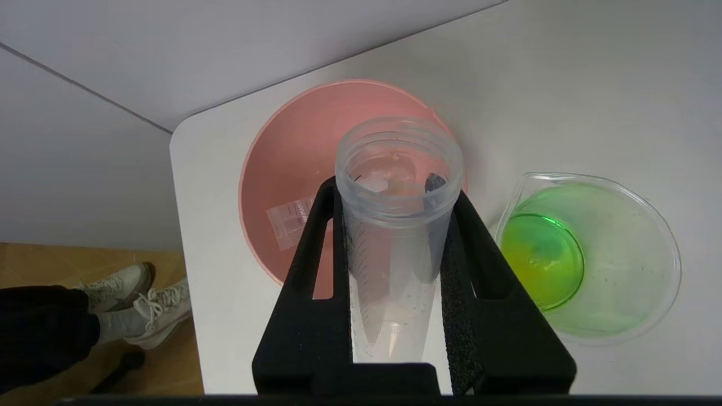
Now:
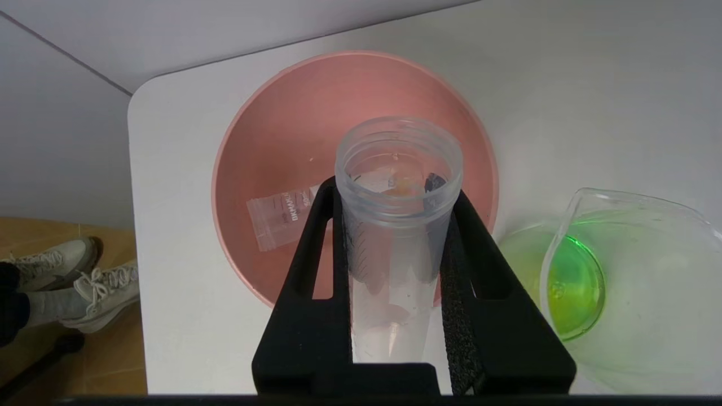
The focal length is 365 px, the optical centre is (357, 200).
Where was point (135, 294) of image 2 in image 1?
[187, 310]
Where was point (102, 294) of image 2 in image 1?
[158, 312]
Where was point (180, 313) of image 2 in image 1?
[223, 309]
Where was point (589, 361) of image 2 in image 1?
[576, 328]
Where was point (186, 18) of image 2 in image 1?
[211, 69]
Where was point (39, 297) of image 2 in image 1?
[106, 317]
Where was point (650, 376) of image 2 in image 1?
[634, 337]
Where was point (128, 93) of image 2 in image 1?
[169, 132]
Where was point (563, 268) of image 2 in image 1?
[545, 246]
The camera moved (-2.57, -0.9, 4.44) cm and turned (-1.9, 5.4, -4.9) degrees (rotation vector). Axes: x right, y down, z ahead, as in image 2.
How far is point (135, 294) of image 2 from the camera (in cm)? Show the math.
Match in image 1: (187, 310)
Lens distortion: small
With the camera's turn undone = (187, 310) rotated by (1.9, -5.4, 4.9) degrees = (136, 285)
Parallax in y = 285 − 294 = -9 px, too small to triangulate
Estimated depth ≈ 89.7 cm
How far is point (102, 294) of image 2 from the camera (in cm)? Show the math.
Match in image 1: (158, 312)
Lens distortion: small
With the camera's turn undone = (158, 312) rotated by (1.9, -5.4, 4.9) degrees = (104, 285)
Parallax in y = 285 − 294 = -9 px, too small to triangulate
Estimated depth ≈ 83.7 cm
